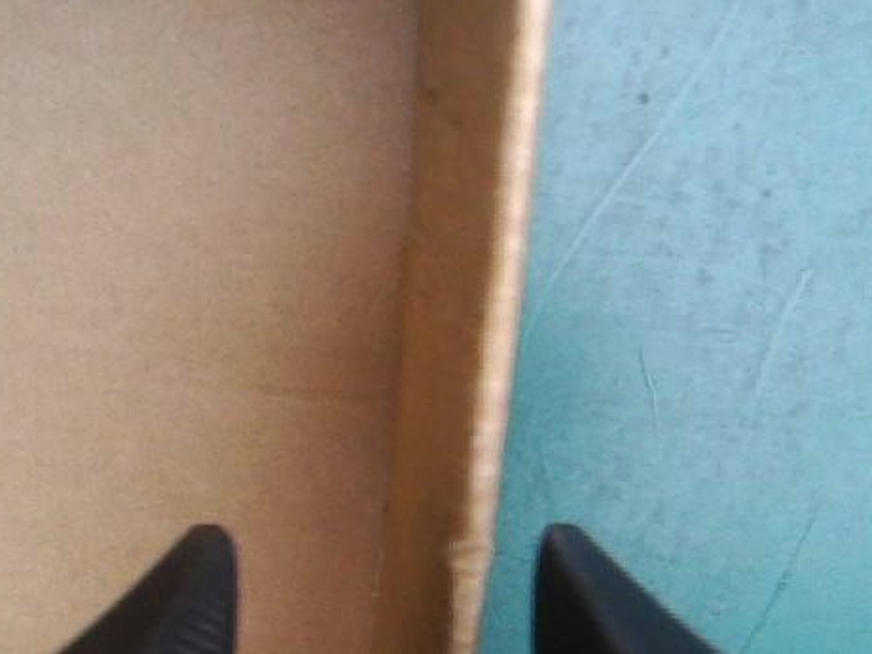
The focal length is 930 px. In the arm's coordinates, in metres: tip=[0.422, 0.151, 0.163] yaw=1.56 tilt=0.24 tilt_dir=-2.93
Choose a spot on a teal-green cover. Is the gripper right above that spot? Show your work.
Teal-green cover: pixel (744, 404)
Where the gripper would land: (395, 458)
Error right in the image ~ 0.072 m
Error up in the image ~ 0.012 m
Image right, in the arm's axes = (cos(yaw), sin(yaw)) = (cos(1.56), sin(1.56)) = (0.011, 1.000)
Image up, in the arm's axes = (-sin(yaw), cos(yaw)) = (-1.000, 0.011)
Move = error right * image right + error up * image up = 0.072 * (0.011, 1.000) + 0.012 * (-1.000, 0.011) = (-0.011, 0.072) m
Goal = tip + move = (0.422, 0.151) + (-0.011, 0.072) = (0.411, 0.223) m
Distance to move = sqrt((-0.011)**2 + 0.072**2) = 0.073 m
Lined up (within 0.02 m)? 0.073 >= 0.02, so no
